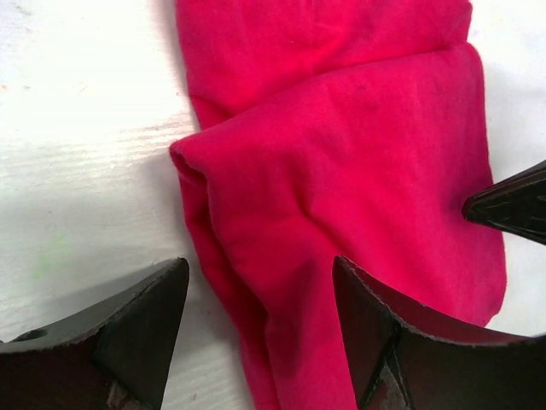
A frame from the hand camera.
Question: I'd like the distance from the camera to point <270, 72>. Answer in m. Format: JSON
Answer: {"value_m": 0.159}

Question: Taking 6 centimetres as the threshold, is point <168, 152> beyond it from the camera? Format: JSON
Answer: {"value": true}

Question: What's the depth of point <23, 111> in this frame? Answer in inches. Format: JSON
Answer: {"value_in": 4.7}

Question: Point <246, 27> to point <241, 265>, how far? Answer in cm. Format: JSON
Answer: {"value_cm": 10.6}

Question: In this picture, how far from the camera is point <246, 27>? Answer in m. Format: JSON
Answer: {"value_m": 0.149}

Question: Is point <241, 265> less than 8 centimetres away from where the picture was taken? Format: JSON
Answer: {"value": false}

